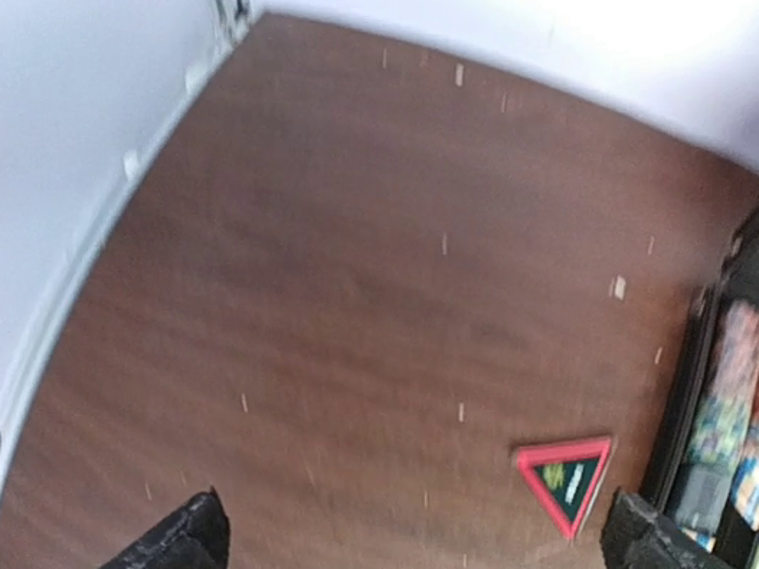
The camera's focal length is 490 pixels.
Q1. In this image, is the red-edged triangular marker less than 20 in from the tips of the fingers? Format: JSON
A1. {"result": true}

